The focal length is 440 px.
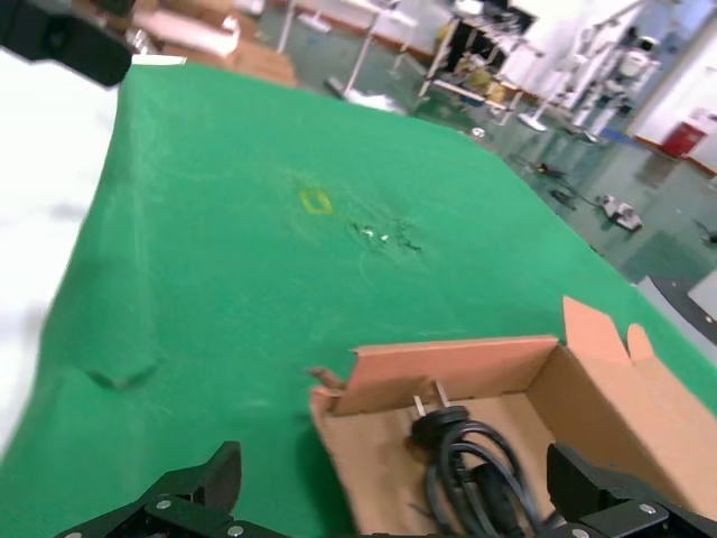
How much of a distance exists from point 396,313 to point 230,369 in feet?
0.488

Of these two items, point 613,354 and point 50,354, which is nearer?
point 50,354

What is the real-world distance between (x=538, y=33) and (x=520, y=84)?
758 mm

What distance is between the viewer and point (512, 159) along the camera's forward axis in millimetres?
3694

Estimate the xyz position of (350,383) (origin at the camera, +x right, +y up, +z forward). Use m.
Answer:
(-0.006, -0.063, 0.246)

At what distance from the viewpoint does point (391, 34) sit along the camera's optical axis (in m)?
4.496

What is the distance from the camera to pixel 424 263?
435mm

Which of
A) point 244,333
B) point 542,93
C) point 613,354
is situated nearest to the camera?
point 244,333

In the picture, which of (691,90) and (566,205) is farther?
(691,90)

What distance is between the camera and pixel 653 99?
5479 millimetres

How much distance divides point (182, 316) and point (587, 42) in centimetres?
575.5

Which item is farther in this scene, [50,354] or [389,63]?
[389,63]

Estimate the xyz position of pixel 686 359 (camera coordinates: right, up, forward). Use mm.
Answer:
(365, -98, 487)

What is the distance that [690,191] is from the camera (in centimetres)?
519.2

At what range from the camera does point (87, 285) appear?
0.789ft

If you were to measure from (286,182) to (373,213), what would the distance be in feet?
0.318

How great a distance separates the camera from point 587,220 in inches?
127.87

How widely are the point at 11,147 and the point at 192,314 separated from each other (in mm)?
213

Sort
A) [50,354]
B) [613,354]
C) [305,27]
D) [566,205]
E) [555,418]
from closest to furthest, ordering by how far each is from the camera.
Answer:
[50,354], [555,418], [613,354], [566,205], [305,27]

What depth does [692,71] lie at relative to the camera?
17.102 ft

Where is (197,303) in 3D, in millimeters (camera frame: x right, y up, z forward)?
(-108, -21, 289)

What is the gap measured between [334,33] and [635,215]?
11.131ft

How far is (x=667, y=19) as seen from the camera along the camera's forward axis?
476.2 centimetres
